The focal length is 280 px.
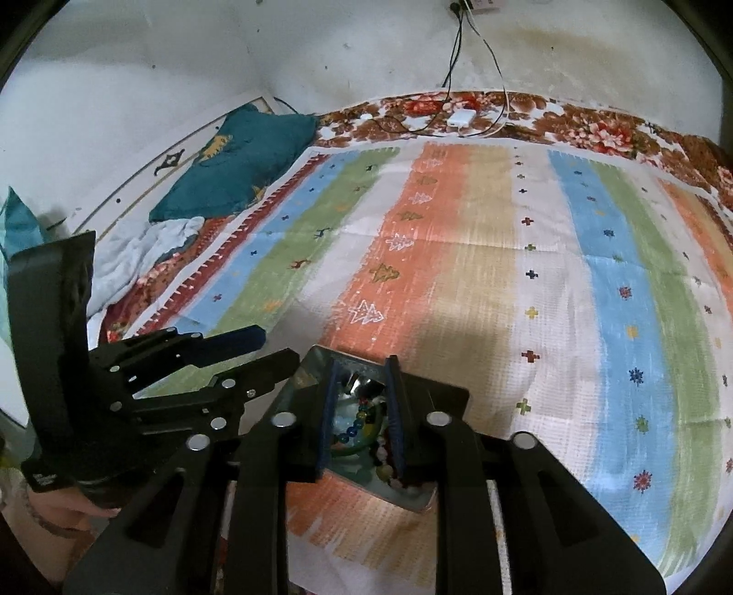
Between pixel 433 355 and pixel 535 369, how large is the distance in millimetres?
107

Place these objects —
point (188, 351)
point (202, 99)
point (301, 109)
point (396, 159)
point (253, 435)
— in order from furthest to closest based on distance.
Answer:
point (301, 109), point (202, 99), point (396, 159), point (188, 351), point (253, 435)

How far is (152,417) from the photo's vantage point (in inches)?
3.49

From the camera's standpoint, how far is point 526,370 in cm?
23.6

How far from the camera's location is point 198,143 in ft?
2.644

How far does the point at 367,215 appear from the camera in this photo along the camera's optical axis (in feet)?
1.579

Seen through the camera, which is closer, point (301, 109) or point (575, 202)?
point (575, 202)

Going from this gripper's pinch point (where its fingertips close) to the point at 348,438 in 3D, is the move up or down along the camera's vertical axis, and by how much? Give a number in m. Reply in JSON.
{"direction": "down", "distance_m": 0.087}

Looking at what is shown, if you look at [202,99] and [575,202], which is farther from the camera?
[202,99]

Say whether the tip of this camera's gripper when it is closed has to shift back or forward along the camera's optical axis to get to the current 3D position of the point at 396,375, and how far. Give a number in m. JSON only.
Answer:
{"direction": "back", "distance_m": 0.026}

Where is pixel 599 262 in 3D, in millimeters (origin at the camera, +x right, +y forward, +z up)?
(320, 283, 52)

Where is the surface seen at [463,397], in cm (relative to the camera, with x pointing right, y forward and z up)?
(6.7, 17.6, -6.7)

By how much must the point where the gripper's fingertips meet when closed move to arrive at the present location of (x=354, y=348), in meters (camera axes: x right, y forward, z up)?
(-0.013, 0.178, -0.017)

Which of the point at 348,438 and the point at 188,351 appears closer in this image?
the point at 188,351

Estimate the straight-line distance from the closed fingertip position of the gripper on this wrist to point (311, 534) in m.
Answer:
0.160

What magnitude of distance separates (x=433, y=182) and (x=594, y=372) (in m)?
0.444

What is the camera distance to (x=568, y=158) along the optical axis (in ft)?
1.578

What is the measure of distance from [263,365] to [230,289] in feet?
1.155

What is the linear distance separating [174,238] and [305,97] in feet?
2.858

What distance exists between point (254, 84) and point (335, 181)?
2.935ft

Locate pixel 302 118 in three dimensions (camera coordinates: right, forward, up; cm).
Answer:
(-23.7, 88.8, 68.6)

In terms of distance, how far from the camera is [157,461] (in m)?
0.071

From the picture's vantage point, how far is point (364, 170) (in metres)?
0.623

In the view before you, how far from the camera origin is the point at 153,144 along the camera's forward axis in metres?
0.662

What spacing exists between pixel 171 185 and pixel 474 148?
37.56 inches

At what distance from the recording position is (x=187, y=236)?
627 mm

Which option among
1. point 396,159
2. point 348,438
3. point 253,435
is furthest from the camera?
point 396,159
